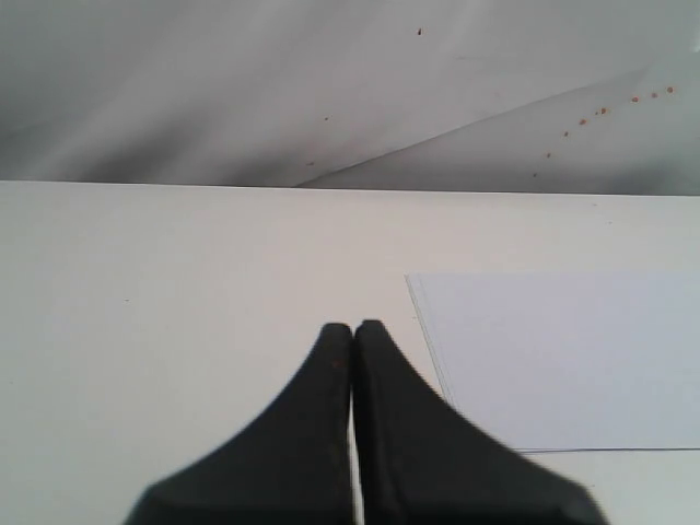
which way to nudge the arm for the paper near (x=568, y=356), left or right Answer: right
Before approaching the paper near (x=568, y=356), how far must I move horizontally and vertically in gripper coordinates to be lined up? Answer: right 179 mm / down 175 mm
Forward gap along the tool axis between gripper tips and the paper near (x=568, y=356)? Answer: around 282 mm
